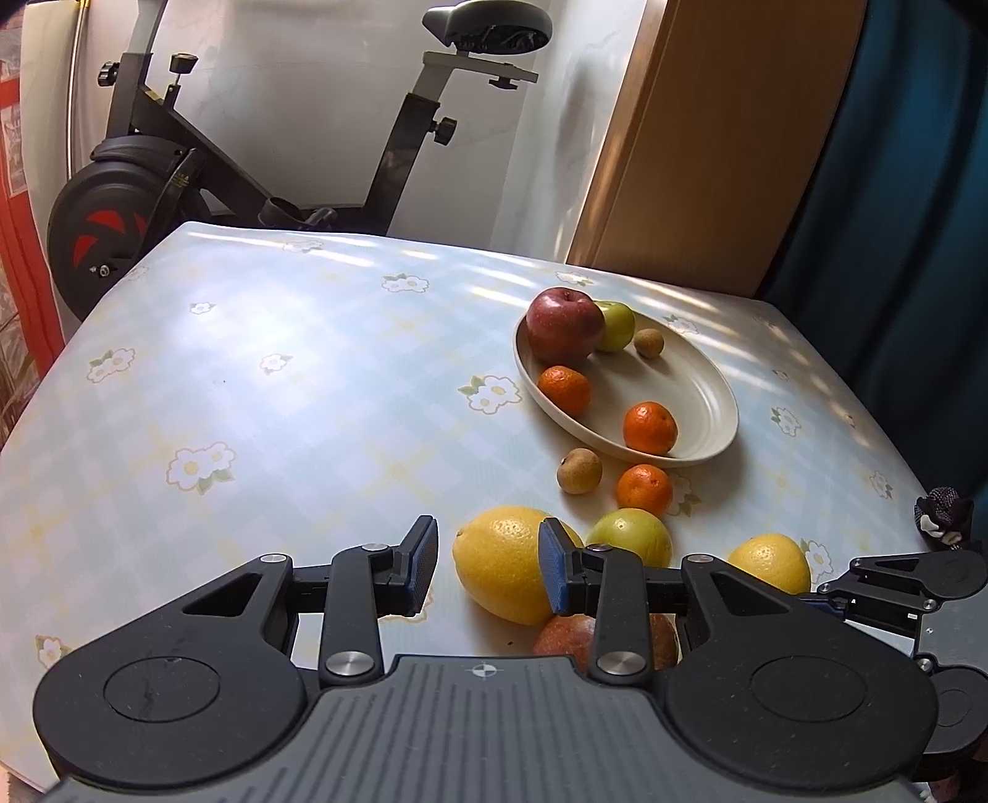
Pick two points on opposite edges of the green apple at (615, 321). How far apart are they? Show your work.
Actual span ≈ 4.4 cm
Endpoints: (614, 301), (617, 351)
Apparent span = √((617 − 614)² + (351 − 301)²) = 50 px
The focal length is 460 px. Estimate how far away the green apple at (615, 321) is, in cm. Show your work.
Depth = focal length × actual span / apparent span = 460 × 4.4 / 50 = 40.5 cm
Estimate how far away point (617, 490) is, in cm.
28.3
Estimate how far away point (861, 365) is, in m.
0.544
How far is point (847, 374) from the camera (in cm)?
57.2
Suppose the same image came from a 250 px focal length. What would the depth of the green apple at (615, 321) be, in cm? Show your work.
Depth = focal length × actual span / apparent span = 250 × 4.4 / 50 = 22.0 cm
